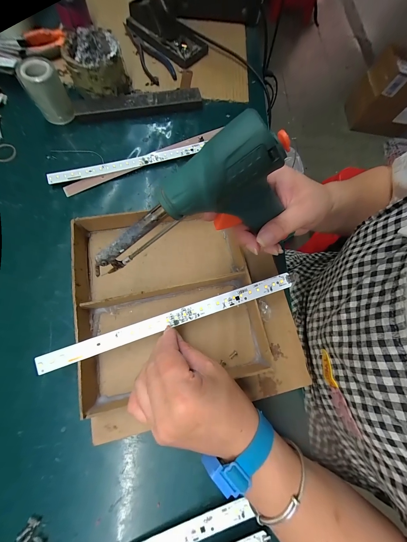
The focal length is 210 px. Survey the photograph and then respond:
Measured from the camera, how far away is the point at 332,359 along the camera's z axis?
0.206 metres

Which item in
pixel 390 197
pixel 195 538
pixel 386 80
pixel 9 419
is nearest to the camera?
pixel 195 538

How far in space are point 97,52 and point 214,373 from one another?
49.4 cm

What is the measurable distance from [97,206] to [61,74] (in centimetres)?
29.2

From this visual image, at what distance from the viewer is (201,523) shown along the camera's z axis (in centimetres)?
20.9

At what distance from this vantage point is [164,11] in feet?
1.251

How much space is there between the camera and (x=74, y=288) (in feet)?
0.786

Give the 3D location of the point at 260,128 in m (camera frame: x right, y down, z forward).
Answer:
(0.035, -0.087, 0.129)

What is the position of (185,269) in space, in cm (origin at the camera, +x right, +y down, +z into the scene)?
(-2.4, -0.2, 29.2)

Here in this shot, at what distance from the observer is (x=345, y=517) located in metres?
0.175

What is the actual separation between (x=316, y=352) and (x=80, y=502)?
289 millimetres

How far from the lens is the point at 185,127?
14.62 inches

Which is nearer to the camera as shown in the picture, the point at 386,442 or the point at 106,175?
the point at 386,442

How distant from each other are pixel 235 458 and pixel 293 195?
23.4 cm

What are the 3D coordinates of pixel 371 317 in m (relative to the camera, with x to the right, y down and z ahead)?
(0.130, 0.037, 0.164)

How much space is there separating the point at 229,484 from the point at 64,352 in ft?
0.628

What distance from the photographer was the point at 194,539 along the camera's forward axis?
0.204 metres

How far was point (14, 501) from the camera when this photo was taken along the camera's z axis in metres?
0.211

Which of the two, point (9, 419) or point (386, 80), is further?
point (386, 80)

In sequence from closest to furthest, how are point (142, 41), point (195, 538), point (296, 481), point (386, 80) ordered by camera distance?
point (296, 481), point (195, 538), point (142, 41), point (386, 80)

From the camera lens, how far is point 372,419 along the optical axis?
0.529 ft

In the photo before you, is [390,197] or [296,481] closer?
[296,481]

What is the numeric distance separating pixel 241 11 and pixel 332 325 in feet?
2.023
